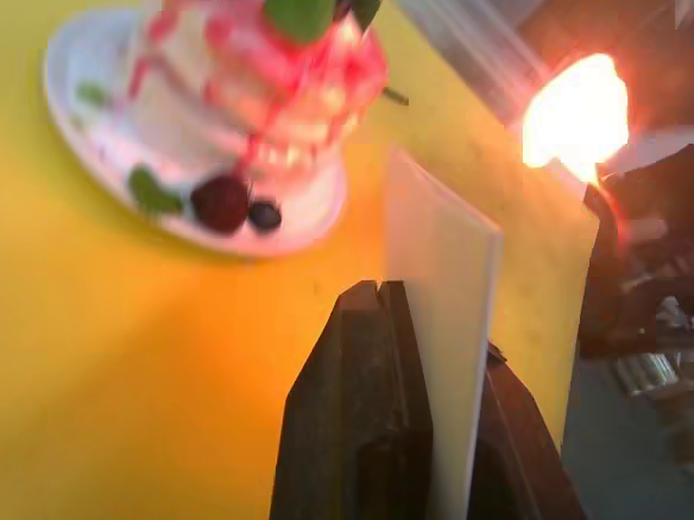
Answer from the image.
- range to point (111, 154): 14.4 cm
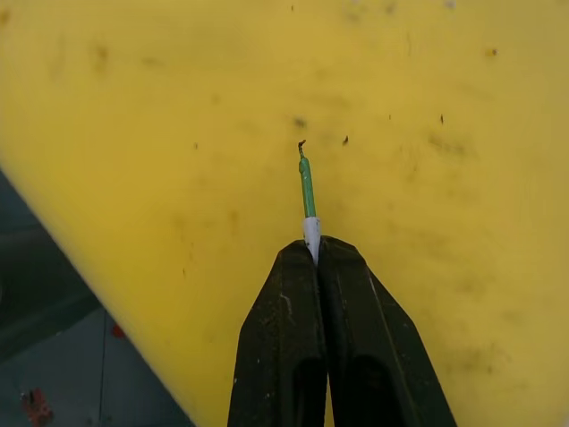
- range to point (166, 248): 11.8 cm
